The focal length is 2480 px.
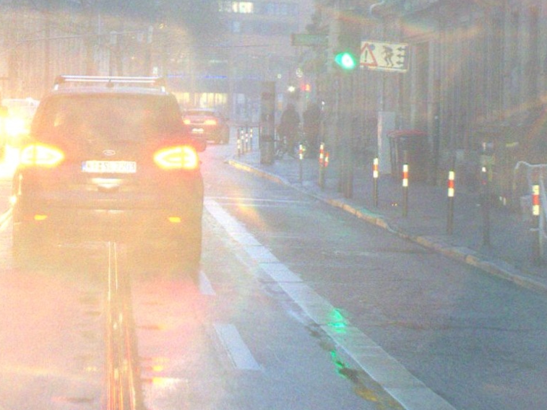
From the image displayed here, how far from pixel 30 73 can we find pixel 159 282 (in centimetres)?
229

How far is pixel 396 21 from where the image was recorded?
50872mm

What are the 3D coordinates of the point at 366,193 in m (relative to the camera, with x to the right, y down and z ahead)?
(1.70, -0.22, 45.42)

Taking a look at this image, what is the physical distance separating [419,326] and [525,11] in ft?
19.7

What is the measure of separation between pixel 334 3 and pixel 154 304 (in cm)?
2297

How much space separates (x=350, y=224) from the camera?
45.4 metres

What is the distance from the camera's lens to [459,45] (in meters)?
50.5

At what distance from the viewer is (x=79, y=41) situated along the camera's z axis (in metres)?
22.9

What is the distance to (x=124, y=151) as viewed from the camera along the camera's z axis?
23.0 metres

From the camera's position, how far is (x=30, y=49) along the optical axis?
74.4ft

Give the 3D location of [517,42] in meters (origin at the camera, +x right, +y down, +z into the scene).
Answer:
(4.35, -2.89, 44.47)

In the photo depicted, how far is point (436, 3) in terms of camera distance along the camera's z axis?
4524 cm

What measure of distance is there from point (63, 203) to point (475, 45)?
2833 cm

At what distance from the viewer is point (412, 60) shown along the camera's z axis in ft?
167

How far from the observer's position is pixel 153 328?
22915 millimetres

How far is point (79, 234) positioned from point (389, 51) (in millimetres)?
28522

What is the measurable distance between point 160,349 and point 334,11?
23.1 metres

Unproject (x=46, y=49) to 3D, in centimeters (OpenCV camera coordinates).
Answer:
(-210, -143, 2285)
